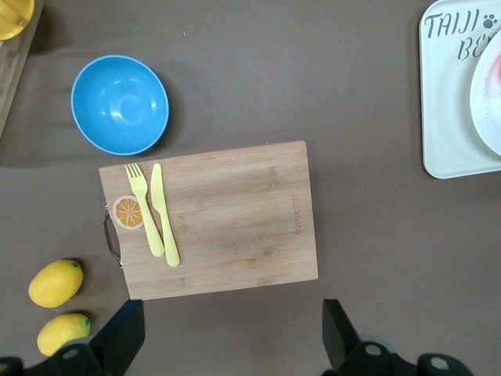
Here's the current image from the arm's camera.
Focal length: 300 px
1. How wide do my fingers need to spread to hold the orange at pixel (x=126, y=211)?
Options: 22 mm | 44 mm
44 mm
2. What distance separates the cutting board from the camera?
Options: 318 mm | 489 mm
489 mm
